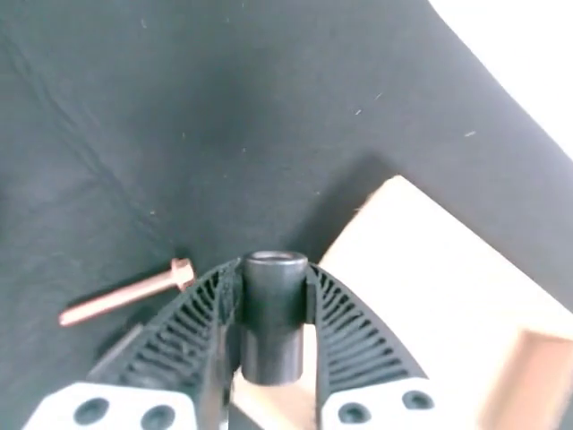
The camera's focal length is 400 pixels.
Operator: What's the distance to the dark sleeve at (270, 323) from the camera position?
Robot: About 12cm.
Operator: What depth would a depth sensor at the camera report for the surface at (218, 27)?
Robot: Somewhere near 31cm.
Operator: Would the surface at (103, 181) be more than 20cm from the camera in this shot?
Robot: Yep.
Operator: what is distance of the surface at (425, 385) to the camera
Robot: Estimated at 8cm.
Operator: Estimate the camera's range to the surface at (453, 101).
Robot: Approximately 34cm.
